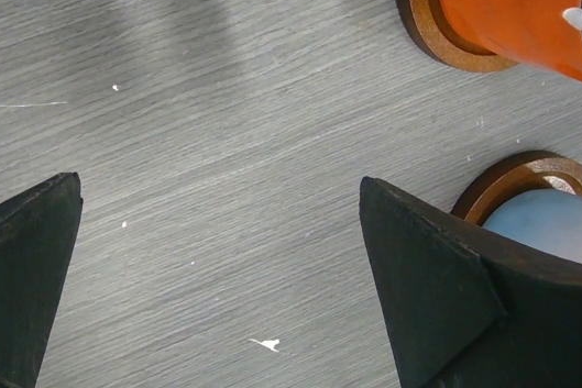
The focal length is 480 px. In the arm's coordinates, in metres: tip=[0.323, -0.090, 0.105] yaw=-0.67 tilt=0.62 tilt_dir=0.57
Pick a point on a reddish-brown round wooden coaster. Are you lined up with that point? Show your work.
Reddish-brown round wooden coaster: pixel (533, 170)
Going straight down, the gripper lands at: (179, 112)
Error right in the image ≈ 0.212 m
Error up in the image ≈ -0.046 m
Image right, in the arm's axes = (cos(yaw), sin(yaw)) = (cos(-0.67), sin(-0.67)) = (0.784, -0.621)
Image up, in the arm's axes = (-sin(yaw), cos(yaw)) = (0.621, 0.784)
Move = error right × image right + error up × image up = 0.212 × (0.784, -0.621) + (-0.046) × (0.621, 0.784) = (0.138, -0.168) m
Goal = tip + move = (0.323, -0.090) + (0.138, -0.168) = (0.461, -0.258) m
Distance to move = √(0.138² + (-0.168)²) = 0.217 m
Lined up (within 0.02 m)? 0.217 ≥ 0.02, so no
